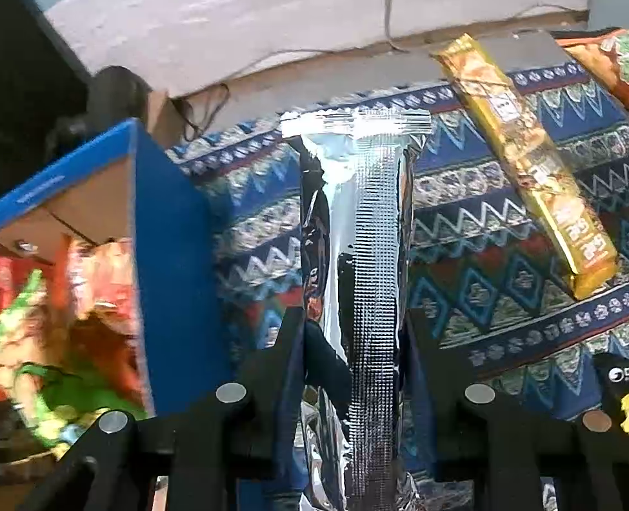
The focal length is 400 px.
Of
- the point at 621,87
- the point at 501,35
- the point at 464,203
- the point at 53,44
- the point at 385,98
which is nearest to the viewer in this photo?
the point at 621,87

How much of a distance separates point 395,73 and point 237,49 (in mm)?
366

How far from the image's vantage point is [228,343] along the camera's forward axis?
274 millimetres

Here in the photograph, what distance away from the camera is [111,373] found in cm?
21.0

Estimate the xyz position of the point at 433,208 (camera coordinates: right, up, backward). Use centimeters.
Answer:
(8.6, 3.3, -27.5)

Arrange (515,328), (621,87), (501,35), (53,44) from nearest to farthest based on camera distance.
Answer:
(621,87), (515,328), (53,44), (501,35)

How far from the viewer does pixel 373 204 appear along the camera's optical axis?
107mm

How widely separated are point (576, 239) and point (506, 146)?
0.081 m

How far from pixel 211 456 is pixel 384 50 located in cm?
94.0

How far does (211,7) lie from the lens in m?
0.684

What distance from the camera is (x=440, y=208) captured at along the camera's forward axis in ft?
0.900

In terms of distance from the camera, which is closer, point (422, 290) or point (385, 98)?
point (422, 290)

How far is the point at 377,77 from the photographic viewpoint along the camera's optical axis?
81.4 centimetres

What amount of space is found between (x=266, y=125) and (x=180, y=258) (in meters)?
0.146

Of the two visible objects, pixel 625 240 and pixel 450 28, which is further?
pixel 450 28

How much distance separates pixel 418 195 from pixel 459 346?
11.2 cm

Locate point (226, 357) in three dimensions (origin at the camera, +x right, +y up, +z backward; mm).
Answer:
(-61, -70, -263)

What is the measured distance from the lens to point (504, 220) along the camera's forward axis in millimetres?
264

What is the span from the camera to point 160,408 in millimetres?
158

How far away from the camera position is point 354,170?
0.110m

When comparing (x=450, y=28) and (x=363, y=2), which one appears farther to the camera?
(x=450, y=28)

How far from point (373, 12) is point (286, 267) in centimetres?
72.6

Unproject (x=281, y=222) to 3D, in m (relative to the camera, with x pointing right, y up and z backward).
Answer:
(-0.024, 0.024, -0.283)
